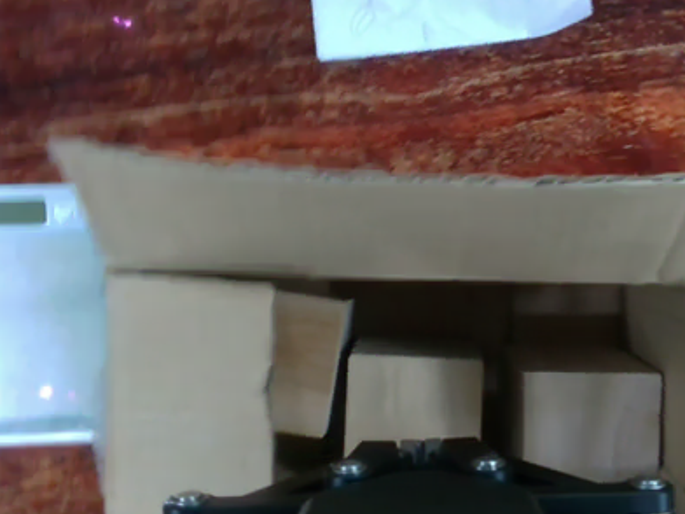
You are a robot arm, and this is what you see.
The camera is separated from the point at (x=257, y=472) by 26.1 cm.
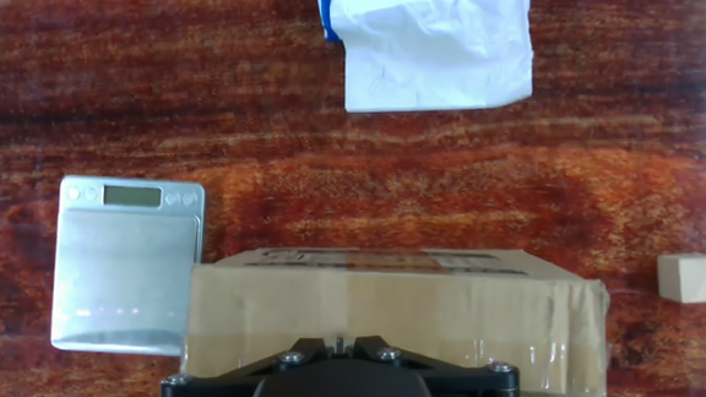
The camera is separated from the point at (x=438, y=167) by 41.8 cm.
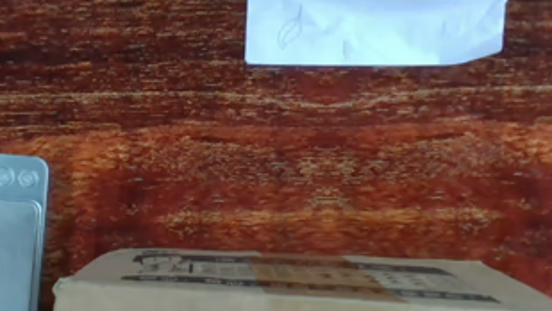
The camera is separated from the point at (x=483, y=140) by 45.7 cm.
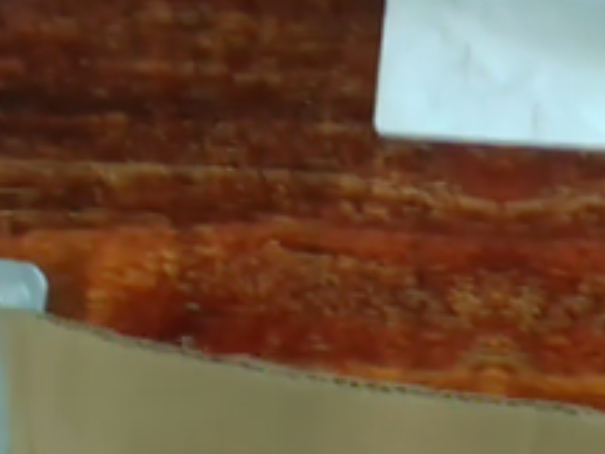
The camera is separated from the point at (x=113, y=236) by 44.1 cm.
